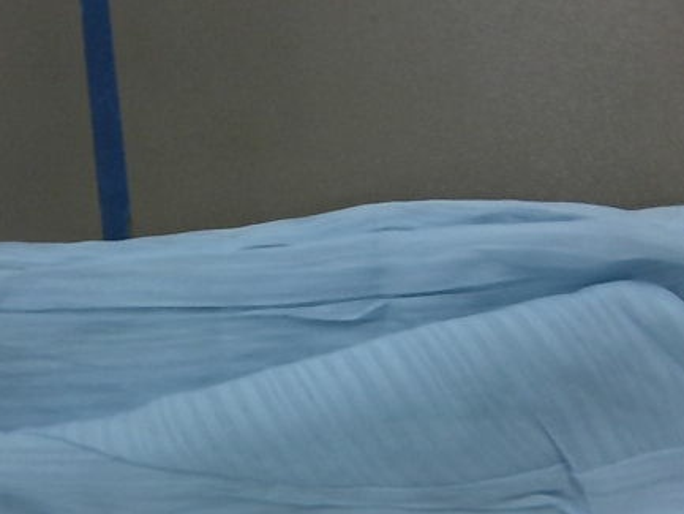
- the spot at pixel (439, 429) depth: 19.1 centimeters.
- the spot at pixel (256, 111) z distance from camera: 22.9 centimeters.
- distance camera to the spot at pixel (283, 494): 19.7 centimeters.
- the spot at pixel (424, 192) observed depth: 21.7 centimeters.
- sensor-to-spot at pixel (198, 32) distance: 23.6 centimeters.
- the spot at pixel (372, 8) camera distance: 23.1 centimeters.
